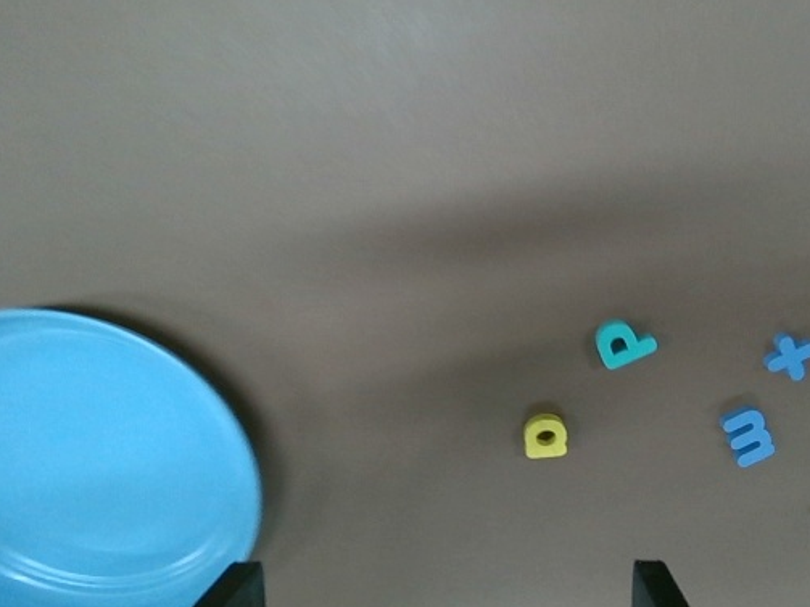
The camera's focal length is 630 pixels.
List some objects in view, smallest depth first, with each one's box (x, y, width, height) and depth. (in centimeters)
- teal letter: [596, 320, 63, 50], 35.0 cm
- yellow letter: [523, 414, 45, 45], 36.9 cm
- blue letter m: [720, 407, 55, 60], 37.2 cm

